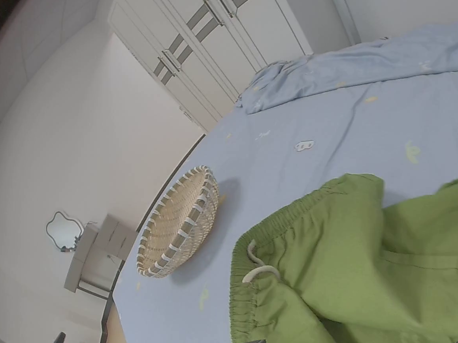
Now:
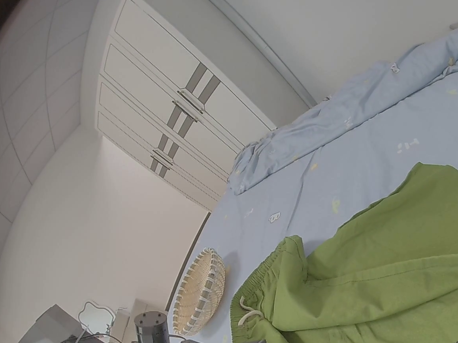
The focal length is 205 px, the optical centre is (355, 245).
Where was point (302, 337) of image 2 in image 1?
[356, 335]
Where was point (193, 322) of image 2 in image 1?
[163, 263]
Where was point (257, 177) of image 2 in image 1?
[281, 97]
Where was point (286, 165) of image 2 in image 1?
[325, 91]
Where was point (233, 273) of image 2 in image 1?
[230, 206]
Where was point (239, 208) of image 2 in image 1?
[250, 128]
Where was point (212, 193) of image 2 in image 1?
[214, 112]
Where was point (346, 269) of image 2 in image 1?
[441, 248]
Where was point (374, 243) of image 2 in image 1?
out of view
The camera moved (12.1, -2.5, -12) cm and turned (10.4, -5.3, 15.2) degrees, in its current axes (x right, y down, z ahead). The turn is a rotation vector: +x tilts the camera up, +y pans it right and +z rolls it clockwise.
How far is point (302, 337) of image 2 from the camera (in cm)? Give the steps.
In image 1: (356, 335)
Lens distortion: too large to triangulate
Estimated depth ≈ 27.9 cm
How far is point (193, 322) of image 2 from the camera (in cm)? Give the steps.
In image 1: (163, 263)
Lens distortion: too large to triangulate
Estimated depth ≈ 41.4 cm
